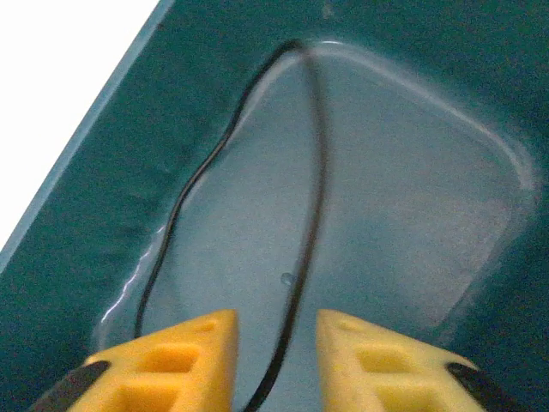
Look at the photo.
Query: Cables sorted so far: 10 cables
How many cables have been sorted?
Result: 10 cables
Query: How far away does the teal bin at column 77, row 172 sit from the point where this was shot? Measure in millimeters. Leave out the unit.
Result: 119
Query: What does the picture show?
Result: A thin black cable hangs in a loop inside a teal plastic bin, with two yellow gripper fingers at the bottom edge.
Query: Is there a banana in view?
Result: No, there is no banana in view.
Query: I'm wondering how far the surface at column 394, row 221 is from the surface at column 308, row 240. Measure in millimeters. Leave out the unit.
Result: 38
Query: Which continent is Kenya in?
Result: Africa
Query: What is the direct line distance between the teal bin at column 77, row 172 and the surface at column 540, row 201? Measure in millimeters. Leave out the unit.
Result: 173
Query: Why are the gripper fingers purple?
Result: They're yellow, not purple.
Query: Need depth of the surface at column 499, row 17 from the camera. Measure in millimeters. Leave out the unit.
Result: 103
